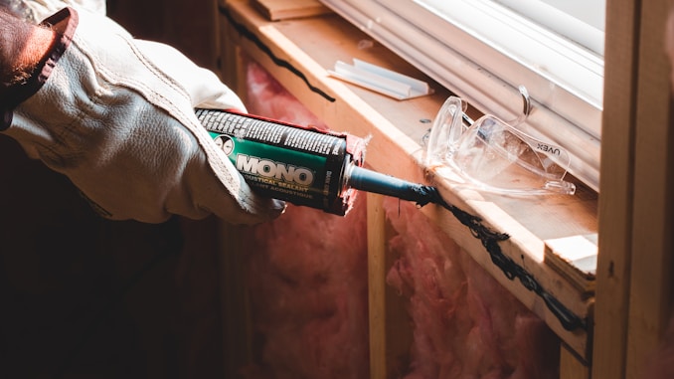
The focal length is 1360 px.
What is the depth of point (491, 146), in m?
0.83
